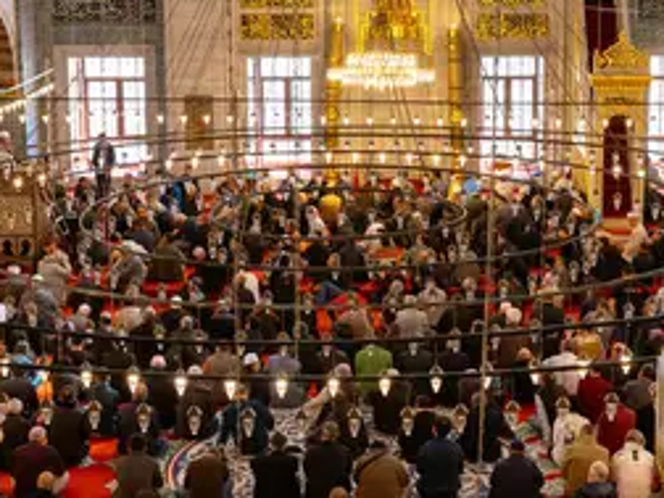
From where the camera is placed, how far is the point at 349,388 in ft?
31.5

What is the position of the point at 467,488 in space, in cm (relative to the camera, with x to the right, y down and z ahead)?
(78, 137, 933)

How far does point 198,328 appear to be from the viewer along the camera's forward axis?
11.5 metres

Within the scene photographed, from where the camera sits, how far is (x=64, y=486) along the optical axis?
9256 mm

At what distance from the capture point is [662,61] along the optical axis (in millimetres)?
18712

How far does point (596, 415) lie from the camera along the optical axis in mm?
9736

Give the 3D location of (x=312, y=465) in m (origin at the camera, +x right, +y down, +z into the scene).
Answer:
(-0.10, 1.14, 8.64)

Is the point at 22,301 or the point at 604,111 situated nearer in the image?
the point at 22,301

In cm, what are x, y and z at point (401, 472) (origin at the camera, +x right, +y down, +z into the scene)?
(37, 118, 858)

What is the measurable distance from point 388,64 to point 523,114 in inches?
172

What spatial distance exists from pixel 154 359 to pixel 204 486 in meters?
1.53

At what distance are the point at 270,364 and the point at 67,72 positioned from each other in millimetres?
10179

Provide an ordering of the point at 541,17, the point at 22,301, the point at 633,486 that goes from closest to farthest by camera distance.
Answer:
the point at 633,486 < the point at 22,301 < the point at 541,17

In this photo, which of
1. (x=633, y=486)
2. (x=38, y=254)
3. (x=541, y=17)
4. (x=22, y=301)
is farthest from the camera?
(x=541, y=17)

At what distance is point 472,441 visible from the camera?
9.65 m

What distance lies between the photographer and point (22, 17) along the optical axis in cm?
1862

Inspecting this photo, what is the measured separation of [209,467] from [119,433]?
1.00m

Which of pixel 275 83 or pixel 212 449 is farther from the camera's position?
pixel 275 83

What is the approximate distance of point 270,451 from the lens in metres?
9.24

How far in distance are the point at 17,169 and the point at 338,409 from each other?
695 centimetres

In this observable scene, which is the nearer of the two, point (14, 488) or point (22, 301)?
point (14, 488)

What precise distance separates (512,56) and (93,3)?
493 cm

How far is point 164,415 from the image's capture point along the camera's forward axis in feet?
33.4
